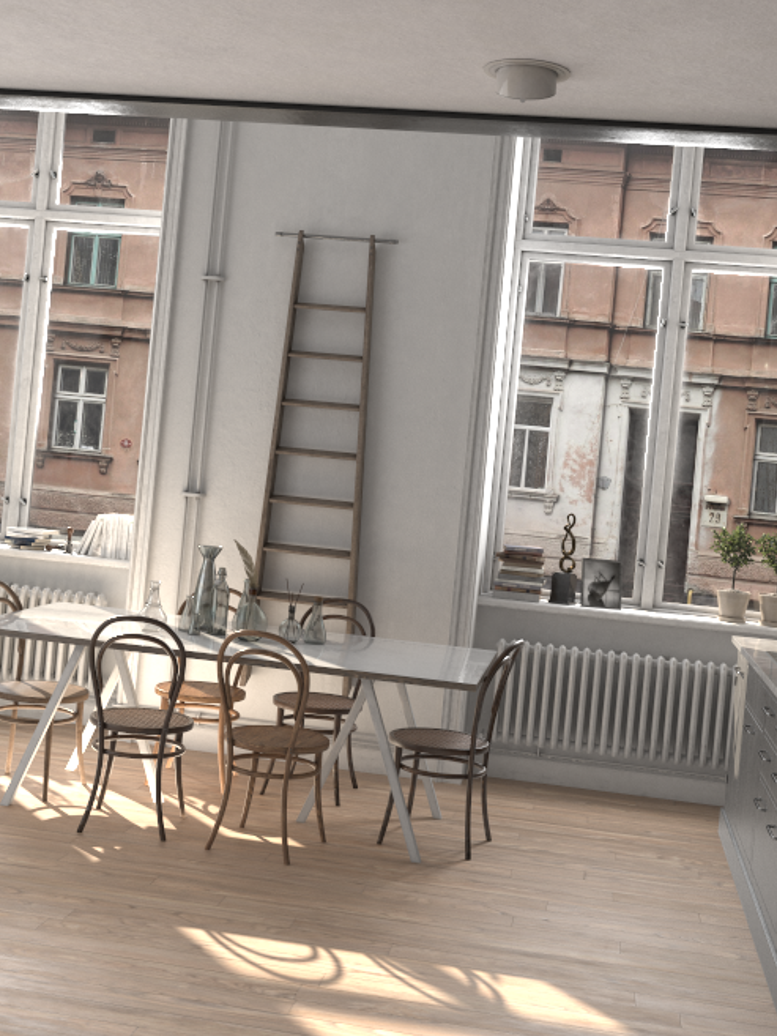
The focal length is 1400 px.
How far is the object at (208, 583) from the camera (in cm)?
646.0
